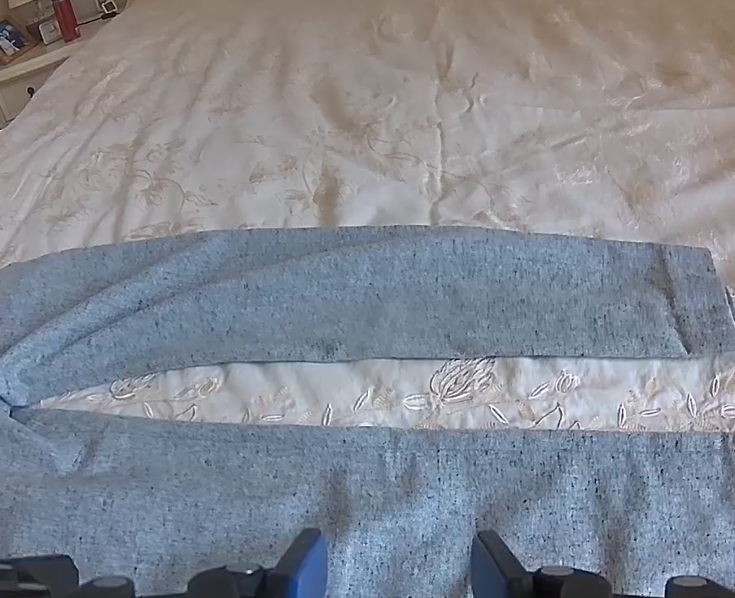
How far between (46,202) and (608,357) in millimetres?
726

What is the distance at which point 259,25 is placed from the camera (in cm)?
118.2

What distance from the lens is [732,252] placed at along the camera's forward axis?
501 mm

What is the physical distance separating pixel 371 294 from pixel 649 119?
0.460 meters

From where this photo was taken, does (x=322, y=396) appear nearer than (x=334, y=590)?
No

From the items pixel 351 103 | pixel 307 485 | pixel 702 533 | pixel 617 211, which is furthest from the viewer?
pixel 351 103

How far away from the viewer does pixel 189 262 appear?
575 mm

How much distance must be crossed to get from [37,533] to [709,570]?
0.465 m

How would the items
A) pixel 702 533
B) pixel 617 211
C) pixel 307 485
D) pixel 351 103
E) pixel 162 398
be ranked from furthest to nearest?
pixel 351 103
pixel 617 211
pixel 162 398
pixel 307 485
pixel 702 533

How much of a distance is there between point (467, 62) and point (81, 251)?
2.008 ft

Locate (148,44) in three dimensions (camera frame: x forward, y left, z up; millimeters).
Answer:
(1252, 499, 597)

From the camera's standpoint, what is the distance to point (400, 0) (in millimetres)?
1185

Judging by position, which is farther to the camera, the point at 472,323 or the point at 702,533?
the point at 472,323

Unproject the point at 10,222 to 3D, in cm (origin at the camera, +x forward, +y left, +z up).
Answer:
(73.8, 49.1, 12.4)

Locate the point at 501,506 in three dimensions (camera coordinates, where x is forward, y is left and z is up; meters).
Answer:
(0.370, -0.086, -0.132)

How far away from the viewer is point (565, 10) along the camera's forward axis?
1.064 m

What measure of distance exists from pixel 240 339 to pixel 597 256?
32.2 centimetres

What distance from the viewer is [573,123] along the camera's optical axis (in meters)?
0.711

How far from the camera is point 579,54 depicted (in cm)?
88.0

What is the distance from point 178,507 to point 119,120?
0.746 m

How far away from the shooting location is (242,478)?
0.408 metres

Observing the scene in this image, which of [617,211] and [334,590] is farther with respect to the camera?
[617,211]

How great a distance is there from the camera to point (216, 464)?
42.2 cm
